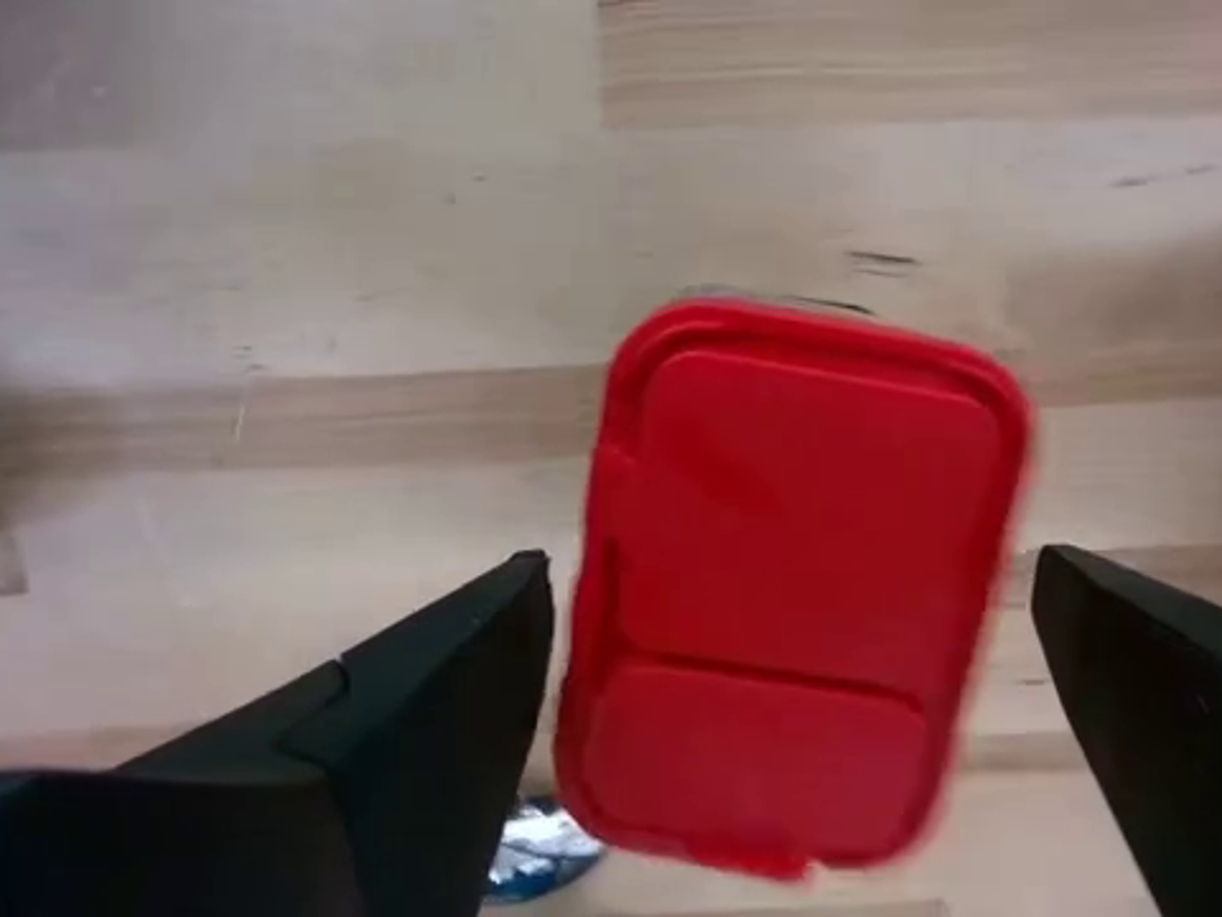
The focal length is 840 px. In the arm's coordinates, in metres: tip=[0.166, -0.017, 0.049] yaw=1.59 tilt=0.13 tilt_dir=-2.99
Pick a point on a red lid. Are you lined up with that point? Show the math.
Red lid: at (793, 587)
Going straight down, the gripper lands at: (816, 594)
Gap right in the image ≈ -0.004 m
Gap up in the image ≈ 0.007 m
Image right, in the arm's axes = (cos(yaw), sin(yaw)) = (cos(1.59), sin(1.59)) = (-0.019, 1.000)
Image up, in the arm's axes = (-sin(yaw), cos(yaw)) = (-1.000, -0.019)
Move = gap right · image right + gap up · image up = -0.004 · (-0.019, 1.000) + 0.007 · (-1.000, -0.019) = (-0.007, -0.004) m
Target = tip + move = (0.166, -0.017) + (-0.007, -0.004) = (0.159, -0.021) m
Distance to move = √((-0.007)² + (-0.004)²) = 0.008 m
Lined up (within 0.02 m)? 0.008 < 0.02, so yes
